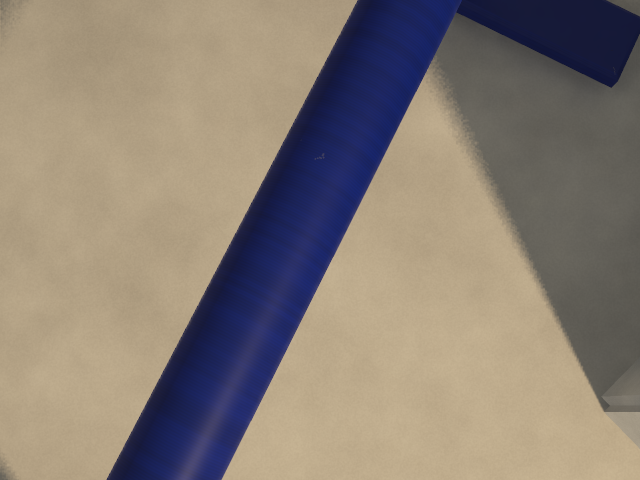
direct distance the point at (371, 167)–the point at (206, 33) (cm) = 21.1
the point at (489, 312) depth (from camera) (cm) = 38.9
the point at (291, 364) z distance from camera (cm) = 38.2
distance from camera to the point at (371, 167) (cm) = 21.3
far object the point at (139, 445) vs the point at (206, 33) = point at (206, 33)
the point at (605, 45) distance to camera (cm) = 39.8
